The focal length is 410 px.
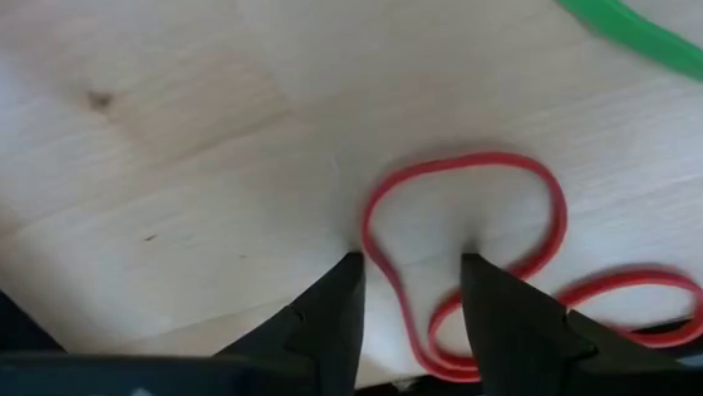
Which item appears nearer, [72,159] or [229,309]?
[72,159]

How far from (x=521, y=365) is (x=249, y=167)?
68 millimetres

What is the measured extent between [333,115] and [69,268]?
3.38 inches

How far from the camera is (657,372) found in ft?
0.13

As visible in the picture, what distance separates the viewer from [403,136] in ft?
0.28

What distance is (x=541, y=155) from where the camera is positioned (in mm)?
85

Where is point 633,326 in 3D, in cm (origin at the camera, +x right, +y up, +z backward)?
(7.6, -3.5, -10.7)

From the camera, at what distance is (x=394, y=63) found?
0.257ft

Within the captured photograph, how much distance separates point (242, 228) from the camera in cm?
10.0

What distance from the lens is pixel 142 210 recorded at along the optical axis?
100mm

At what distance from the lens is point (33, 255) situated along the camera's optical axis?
0.11 meters

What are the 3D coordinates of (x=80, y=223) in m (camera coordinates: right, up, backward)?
(-0.068, -0.006, -0.104)

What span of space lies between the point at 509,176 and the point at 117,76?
85 millimetres

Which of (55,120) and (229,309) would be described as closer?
(55,120)

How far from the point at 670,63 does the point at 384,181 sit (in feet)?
0.19

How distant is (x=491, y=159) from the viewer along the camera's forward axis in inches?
3.36

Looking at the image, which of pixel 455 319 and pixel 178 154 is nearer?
pixel 178 154
